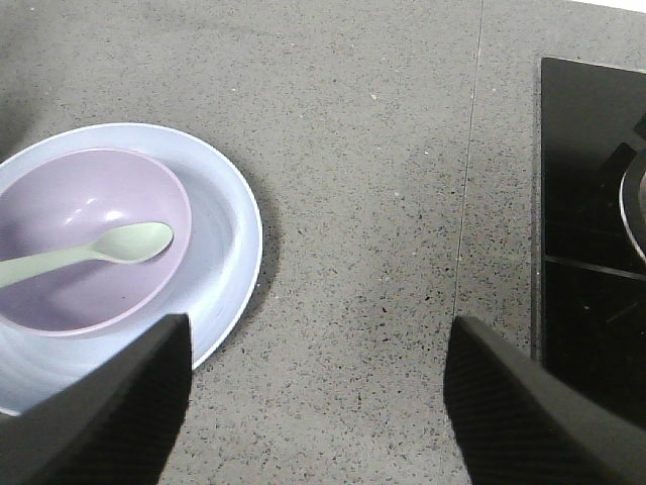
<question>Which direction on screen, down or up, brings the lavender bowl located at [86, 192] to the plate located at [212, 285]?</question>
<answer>Down</answer>
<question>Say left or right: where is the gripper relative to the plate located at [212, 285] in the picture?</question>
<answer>Right</answer>
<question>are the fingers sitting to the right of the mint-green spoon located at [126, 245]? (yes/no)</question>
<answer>Yes</answer>
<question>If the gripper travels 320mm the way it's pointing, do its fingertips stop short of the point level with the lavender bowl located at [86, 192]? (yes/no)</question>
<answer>No</answer>
